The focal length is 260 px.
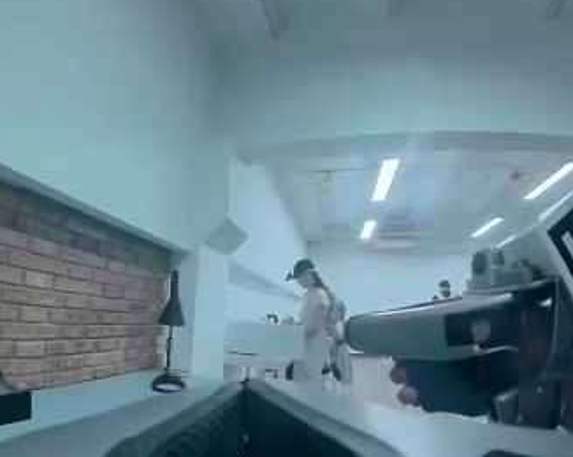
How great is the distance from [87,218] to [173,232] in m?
0.465

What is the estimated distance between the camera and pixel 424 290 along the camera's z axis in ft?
18.555

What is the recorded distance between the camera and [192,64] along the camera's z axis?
1.543 metres

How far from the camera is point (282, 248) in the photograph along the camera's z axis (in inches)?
155.20

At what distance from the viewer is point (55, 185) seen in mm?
636

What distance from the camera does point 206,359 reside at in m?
1.415

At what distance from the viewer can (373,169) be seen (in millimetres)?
3762

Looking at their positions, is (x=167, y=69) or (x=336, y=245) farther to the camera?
(x=336, y=245)

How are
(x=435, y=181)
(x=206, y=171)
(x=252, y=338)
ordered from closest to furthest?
(x=206, y=171), (x=252, y=338), (x=435, y=181)

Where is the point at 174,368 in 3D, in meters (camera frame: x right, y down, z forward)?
(-0.598, 0.777, 1.262)

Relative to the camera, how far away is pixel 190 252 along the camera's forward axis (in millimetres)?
1456

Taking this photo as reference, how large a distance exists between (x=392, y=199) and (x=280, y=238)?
2.419 m

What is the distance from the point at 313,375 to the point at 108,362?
5.227ft

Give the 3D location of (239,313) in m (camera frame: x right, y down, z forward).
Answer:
(-0.455, 0.861, 2.562)

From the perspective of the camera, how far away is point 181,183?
55.20 inches

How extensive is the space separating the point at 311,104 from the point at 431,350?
5.975 feet

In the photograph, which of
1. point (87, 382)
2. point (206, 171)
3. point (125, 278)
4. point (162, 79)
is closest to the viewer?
point (87, 382)

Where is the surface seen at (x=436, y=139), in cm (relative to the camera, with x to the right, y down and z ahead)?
(95.9, -56.4, 160.9)

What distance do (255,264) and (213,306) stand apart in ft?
3.544

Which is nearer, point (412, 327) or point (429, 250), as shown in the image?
point (412, 327)

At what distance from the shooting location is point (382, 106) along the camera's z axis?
1.636 m

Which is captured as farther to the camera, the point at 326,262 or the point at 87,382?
the point at 326,262

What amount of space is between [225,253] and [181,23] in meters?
1.573
